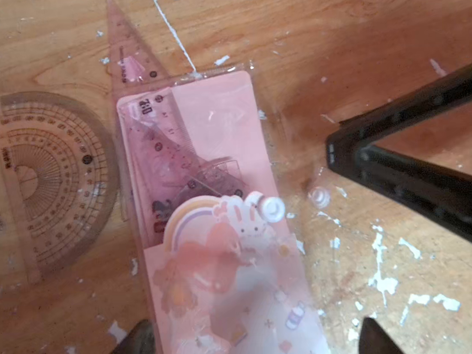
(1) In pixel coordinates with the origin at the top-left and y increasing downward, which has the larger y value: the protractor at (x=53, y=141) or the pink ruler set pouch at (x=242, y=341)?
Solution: the pink ruler set pouch
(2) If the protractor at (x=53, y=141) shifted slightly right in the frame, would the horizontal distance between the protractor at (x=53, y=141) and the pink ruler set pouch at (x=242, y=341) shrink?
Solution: yes
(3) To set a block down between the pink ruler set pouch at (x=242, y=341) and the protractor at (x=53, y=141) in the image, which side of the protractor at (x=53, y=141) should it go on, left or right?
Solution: right
